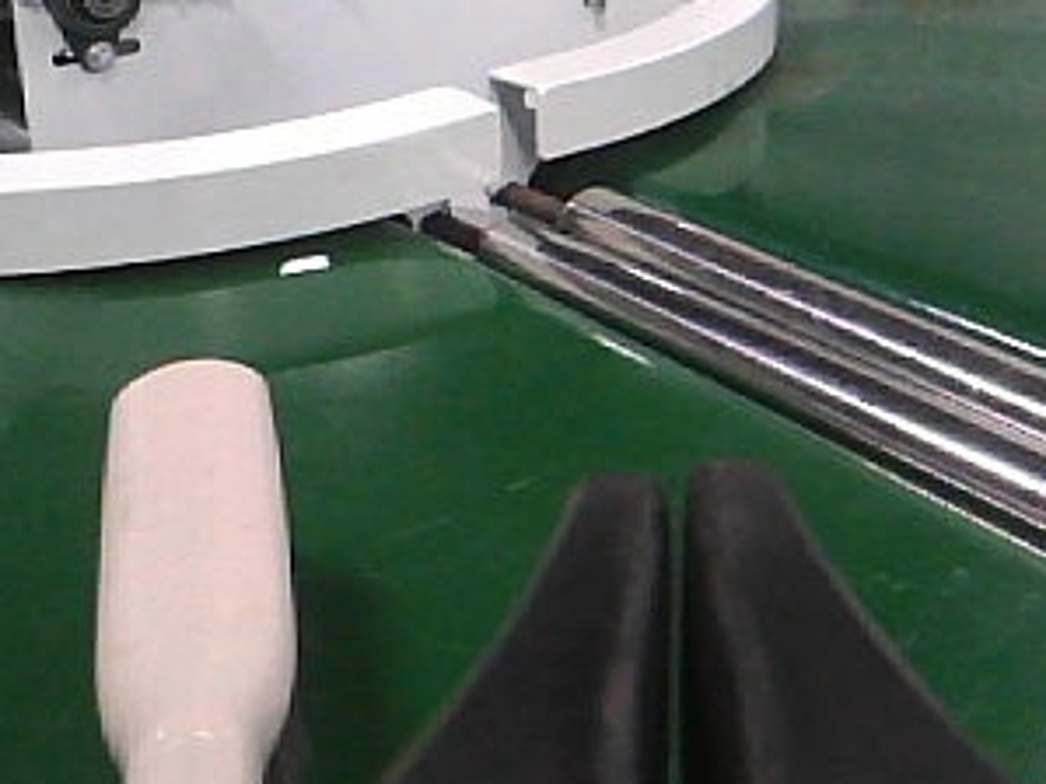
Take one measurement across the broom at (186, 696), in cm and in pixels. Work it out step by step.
Real size ≈ 3.7 cm
Edge pixels: (95, 693), (287, 701)
Size in the image = √((287 − 95)² + (701 − 693)²) = 192 px
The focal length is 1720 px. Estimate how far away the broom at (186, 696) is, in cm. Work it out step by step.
Distance from the camera = focal length × real size ÷ size in the image = 1720 × 3.7 ÷ 192 = 33.1 cm
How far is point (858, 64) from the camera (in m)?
0.905
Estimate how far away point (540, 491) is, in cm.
49.0
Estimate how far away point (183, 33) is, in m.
1.151
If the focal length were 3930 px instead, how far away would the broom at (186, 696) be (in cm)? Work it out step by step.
Distance from the camera = focal length × real size ÷ size in the image = 3930 × 3.7 ÷ 192 = 75.7 cm
